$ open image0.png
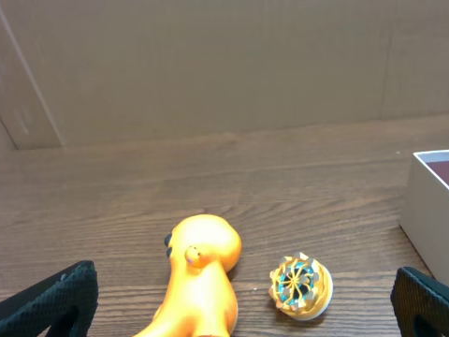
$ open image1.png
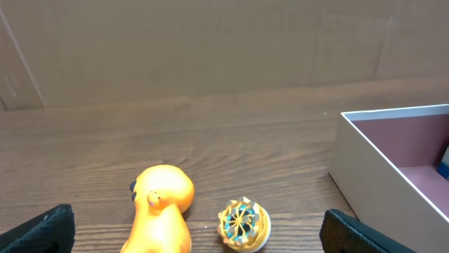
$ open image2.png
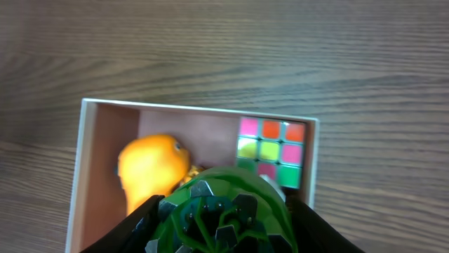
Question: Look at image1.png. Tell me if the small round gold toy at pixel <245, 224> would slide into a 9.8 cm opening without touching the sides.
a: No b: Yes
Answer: b: Yes

